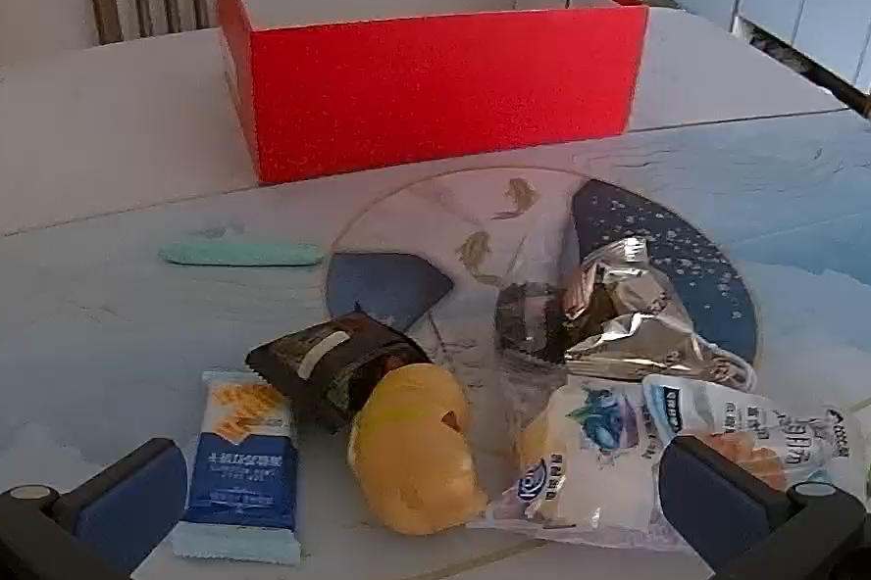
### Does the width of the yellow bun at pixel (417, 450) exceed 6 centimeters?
no

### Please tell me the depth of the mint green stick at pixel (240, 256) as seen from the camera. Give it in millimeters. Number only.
409

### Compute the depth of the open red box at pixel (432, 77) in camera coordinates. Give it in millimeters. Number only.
454

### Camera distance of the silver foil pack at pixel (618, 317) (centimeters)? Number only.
32.3

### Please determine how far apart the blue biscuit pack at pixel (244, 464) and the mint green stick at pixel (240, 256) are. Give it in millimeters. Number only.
156

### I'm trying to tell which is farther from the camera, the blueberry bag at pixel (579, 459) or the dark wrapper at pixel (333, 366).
dark wrapper

